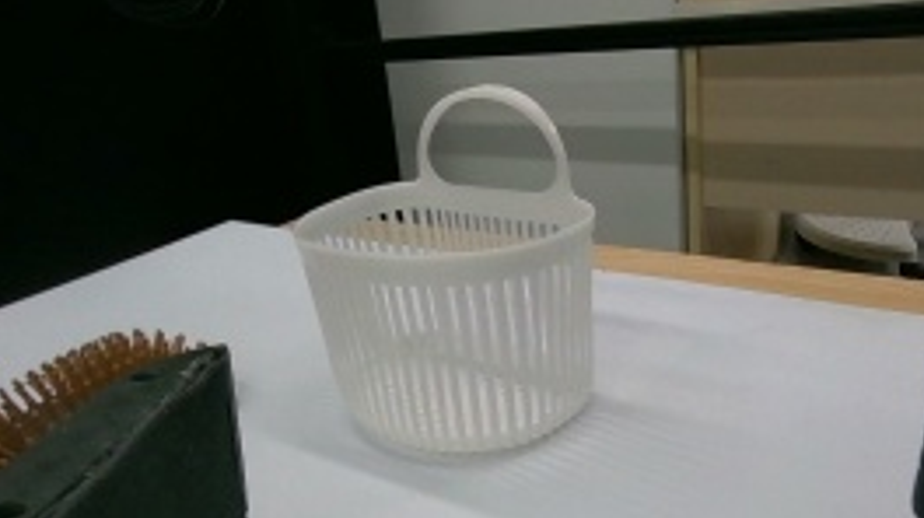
required jaw opening for the white slatted basket: 12.0 centimeters
camera depth of the white slatted basket: 29.6 centimeters
